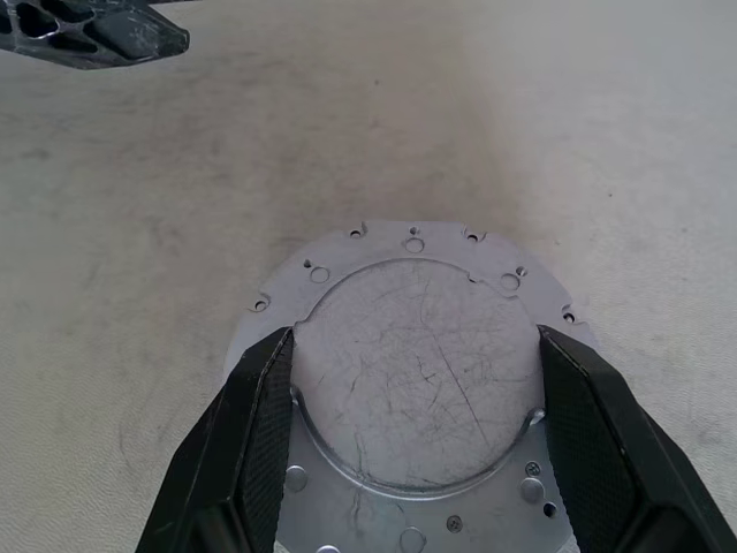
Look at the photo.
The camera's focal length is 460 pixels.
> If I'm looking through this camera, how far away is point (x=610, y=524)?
The camera is 2.7 inches from point (x=610, y=524).
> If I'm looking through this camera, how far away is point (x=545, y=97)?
The camera is 7.8 inches from point (x=545, y=97).
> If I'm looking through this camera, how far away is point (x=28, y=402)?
The camera is 5.4 inches from point (x=28, y=402).
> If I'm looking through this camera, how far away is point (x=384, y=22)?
The camera is 9.0 inches from point (x=384, y=22).
